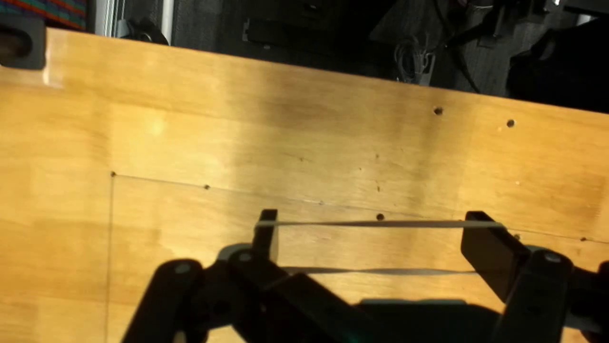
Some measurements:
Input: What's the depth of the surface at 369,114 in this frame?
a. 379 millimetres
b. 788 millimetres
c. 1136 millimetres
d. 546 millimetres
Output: a
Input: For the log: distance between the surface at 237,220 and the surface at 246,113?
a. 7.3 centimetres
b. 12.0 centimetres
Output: b
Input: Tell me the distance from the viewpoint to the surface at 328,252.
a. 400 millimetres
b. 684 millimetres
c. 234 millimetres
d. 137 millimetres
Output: a
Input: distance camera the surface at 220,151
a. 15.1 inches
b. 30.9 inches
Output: a
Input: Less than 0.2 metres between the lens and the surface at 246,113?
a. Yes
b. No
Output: b
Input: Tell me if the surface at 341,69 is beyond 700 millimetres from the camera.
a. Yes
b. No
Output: a
